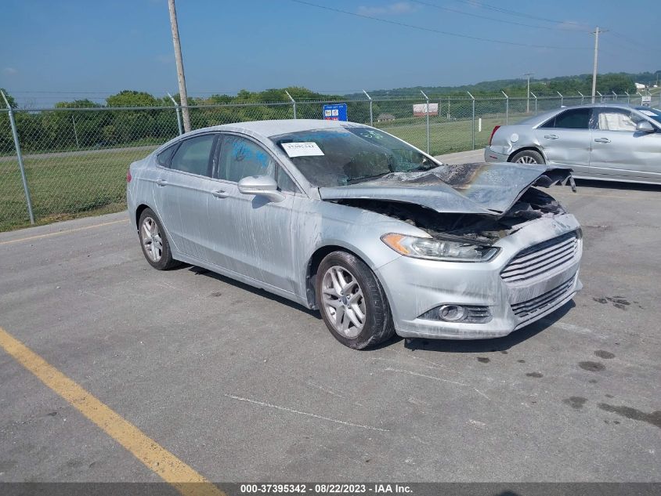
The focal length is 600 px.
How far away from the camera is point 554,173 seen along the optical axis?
4.67 metres

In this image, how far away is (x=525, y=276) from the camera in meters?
3.94

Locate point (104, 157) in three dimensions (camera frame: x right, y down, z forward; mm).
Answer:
(-6667, -2680, 17620)

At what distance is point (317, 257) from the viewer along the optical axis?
4398 mm

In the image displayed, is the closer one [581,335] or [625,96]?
[581,335]

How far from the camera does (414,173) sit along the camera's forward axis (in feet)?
16.4

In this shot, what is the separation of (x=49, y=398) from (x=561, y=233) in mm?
3605

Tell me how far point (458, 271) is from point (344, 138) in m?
2.08

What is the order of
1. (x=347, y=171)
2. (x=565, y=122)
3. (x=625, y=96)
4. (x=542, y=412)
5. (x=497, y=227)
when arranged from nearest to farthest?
(x=542, y=412), (x=497, y=227), (x=347, y=171), (x=565, y=122), (x=625, y=96)

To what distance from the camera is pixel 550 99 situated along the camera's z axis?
2510cm

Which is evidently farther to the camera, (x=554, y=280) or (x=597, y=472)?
(x=554, y=280)

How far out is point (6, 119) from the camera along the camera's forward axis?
15752mm

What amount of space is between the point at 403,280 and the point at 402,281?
0.01 metres

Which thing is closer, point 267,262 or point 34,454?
point 34,454

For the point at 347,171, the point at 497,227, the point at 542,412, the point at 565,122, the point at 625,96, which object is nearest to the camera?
the point at 542,412

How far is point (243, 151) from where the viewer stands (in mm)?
5156

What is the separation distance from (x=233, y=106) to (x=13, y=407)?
10.6 metres

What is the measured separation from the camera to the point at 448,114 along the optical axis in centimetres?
2471

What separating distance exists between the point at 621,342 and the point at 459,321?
1.30 m

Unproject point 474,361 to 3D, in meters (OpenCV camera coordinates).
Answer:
(0.96, 0.76, 4.00)

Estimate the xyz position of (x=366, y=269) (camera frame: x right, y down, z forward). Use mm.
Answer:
(239, 147, 4012)

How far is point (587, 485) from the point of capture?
8.92ft

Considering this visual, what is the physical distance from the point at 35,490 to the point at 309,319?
244 cm
